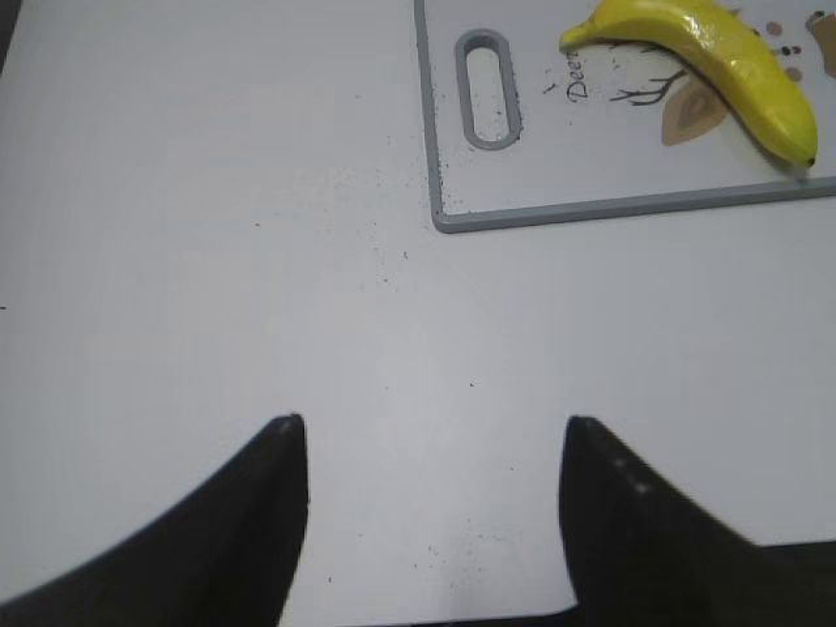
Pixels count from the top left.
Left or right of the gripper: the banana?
right
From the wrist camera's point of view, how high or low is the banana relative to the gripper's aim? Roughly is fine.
up 3 in
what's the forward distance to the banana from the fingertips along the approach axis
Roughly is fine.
approx. 14 in
